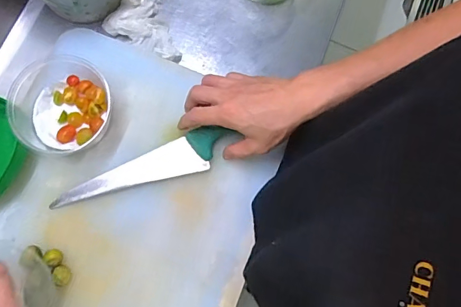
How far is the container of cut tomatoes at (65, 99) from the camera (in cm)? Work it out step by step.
Opposite edges: (6, 103), (112, 103)
Actual size ~ 12.8 cm
Size in pixels = 112 - 6 = 106 px
Focal length ~ 420 px
Depth = focal length * actual size / size in pixels = 420 * 12.8 / 106 = 50.7 cm
